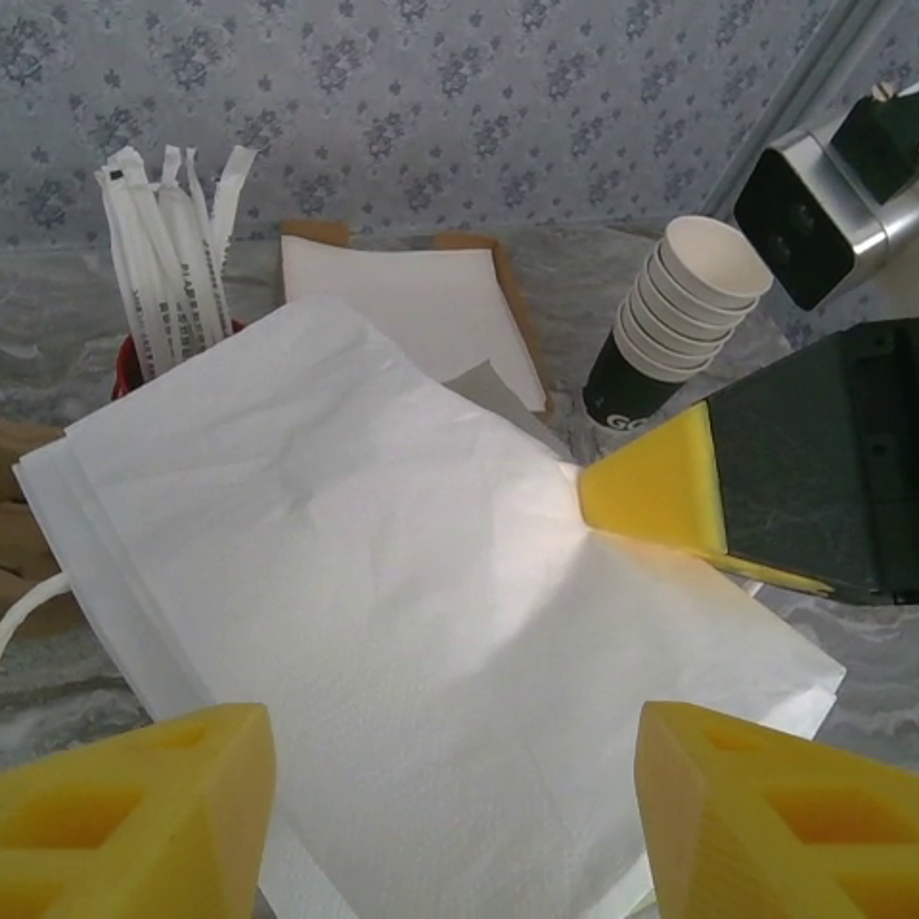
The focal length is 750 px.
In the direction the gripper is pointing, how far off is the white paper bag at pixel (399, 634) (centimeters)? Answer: approx. 5.6cm
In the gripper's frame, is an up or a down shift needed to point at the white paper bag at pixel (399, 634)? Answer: down
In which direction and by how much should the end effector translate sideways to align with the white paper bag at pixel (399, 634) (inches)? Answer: left 0.4in
